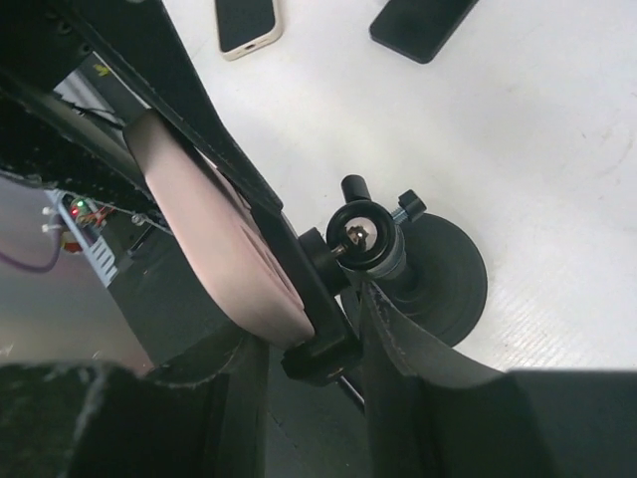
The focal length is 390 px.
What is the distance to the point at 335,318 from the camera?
117 mm

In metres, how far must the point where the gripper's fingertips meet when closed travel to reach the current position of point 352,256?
0.020

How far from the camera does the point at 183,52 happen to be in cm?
8.9

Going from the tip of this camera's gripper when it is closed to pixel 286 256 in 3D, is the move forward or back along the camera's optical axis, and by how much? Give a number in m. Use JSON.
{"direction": "back", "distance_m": 0.028}

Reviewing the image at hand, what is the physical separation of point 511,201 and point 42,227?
51.9cm

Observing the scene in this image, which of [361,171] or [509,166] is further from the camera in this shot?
[361,171]

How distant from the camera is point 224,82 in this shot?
16.45 inches

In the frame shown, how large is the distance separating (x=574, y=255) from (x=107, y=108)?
0.518 metres

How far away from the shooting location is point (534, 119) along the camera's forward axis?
29.8 centimetres

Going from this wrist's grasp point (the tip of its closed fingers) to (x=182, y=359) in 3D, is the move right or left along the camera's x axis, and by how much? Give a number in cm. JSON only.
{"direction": "left", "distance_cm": 2.7}

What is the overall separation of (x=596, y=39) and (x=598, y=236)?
0.507 ft

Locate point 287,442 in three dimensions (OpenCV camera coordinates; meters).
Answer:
(-0.026, 0.158, 0.309)

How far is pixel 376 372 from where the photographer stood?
0.100 meters

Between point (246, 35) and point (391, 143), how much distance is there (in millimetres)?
203

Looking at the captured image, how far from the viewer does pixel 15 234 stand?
0.491 m

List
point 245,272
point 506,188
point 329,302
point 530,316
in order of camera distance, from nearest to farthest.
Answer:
point 245,272
point 329,302
point 530,316
point 506,188

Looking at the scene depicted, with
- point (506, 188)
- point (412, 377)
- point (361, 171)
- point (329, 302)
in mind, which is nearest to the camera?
point (412, 377)

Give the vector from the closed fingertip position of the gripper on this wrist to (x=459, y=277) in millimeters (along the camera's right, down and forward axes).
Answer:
(105, 7, 137)

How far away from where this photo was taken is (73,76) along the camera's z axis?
1.688 ft

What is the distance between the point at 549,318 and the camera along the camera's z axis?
10.56 inches

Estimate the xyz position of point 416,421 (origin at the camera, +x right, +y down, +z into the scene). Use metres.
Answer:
(0.015, 0.028, 0.060)

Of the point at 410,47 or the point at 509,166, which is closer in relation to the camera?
the point at 509,166

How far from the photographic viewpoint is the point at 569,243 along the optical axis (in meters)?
0.273

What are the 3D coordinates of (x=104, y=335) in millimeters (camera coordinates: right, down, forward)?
(-225, 95, 402)

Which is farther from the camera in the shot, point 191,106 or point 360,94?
point 360,94

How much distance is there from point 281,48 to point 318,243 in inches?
13.06

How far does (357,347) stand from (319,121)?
28.5cm
